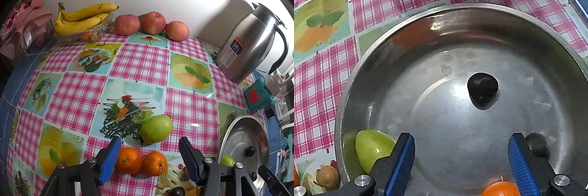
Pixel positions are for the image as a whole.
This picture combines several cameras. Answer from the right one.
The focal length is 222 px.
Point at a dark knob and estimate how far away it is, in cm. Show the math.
Location: (482, 88)
Endpoints: (471, 99), (493, 76)
Size in the image = √((493 - 471)² + (99 - 76)²) = 32 px
Physical size ≈ 2.8 cm
Depth = focal length · physical size / size in the image = 222 · 2.8 / 32 = 19.4 cm
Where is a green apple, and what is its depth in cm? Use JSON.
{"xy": [374, 148], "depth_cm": 16.8}
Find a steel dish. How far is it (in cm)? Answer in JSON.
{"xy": [569, 64], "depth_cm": 18.3}
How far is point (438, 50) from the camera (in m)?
0.227
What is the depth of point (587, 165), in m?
0.152
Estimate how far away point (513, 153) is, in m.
0.108
